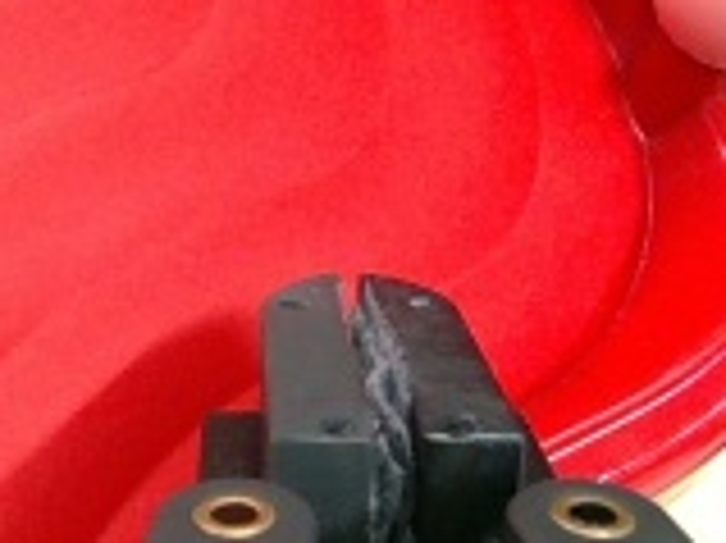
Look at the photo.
the point at (586, 88) farther than the point at (673, 312) by: 27 mm
the point at (513, 454) z-depth: 80 mm
the point at (271, 116) depth (from camera): 137 mm
larger camera distance the point at (582, 367) or the point at (486, 412): The point at (582, 367)
the point at (646, 408) z-depth: 127 mm
